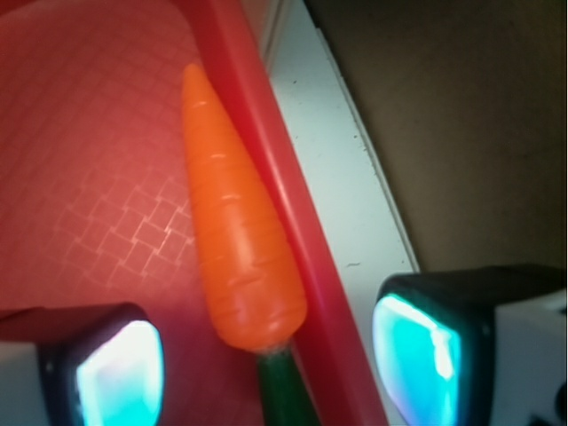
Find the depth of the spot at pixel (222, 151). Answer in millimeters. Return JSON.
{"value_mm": 87}
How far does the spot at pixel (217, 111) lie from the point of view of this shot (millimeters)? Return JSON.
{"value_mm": 94}
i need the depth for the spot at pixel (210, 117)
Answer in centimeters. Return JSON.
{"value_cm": 9.2}
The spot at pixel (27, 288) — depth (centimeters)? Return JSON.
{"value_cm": 8.8}
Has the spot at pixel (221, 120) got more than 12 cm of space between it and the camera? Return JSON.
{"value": false}
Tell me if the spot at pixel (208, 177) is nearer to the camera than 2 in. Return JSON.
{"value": false}
